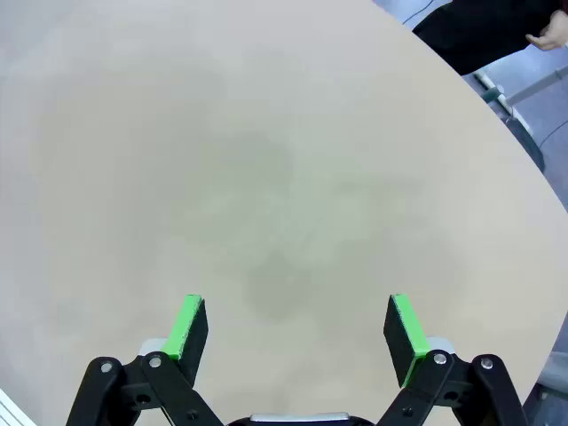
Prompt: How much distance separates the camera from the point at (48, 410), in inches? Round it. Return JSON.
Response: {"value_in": 8}

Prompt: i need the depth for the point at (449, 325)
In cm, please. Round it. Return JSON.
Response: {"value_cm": 28}

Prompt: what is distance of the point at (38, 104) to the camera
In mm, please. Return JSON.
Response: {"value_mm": 239}

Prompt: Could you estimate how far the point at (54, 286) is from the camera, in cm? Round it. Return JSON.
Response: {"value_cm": 23}

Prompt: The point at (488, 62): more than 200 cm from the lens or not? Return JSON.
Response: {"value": false}

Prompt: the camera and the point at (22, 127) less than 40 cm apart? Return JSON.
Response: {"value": true}

